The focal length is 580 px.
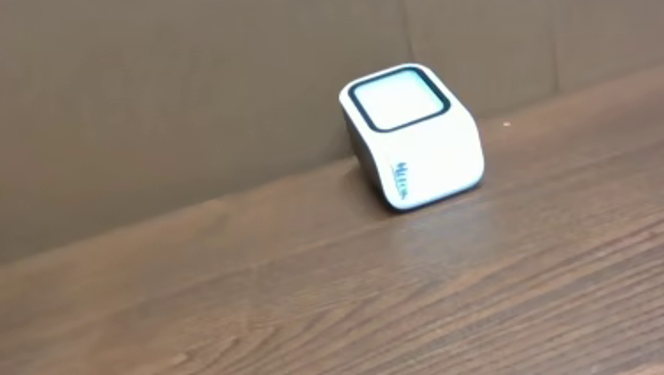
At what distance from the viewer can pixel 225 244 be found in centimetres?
52.3

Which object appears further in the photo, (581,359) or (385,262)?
(385,262)

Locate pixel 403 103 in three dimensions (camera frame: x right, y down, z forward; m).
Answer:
(0.061, -0.072, 0.512)

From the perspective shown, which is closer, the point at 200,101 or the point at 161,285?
the point at 161,285

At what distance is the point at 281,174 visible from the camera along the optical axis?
649 mm

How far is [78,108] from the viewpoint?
0.593 m

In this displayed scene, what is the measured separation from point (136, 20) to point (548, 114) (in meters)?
0.418

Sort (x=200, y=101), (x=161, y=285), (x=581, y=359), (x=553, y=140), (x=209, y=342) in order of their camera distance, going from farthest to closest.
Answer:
(x=200, y=101)
(x=553, y=140)
(x=161, y=285)
(x=209, y=342)
(x=581, y=359)

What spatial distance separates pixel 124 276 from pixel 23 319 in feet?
0.318

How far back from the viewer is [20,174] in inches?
24.20

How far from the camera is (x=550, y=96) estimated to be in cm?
64.3

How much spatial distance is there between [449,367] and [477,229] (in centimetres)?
14.6

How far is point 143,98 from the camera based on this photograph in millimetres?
596

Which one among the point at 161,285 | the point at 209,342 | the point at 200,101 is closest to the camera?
the point at 209,342

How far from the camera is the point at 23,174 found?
0.615 meters

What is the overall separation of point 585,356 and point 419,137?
0.223m

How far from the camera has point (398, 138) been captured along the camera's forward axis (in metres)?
0.480

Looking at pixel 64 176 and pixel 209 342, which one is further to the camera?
pixel 64 176

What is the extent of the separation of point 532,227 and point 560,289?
0.075 m

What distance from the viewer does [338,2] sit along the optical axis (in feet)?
1.900

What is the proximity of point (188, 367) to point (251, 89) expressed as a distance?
12.52 inches

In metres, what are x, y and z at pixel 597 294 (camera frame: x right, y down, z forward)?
(0.160, 0.065, 0.353)

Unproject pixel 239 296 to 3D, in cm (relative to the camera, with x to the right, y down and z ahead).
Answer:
(-7.3, 8.5, 44.3)
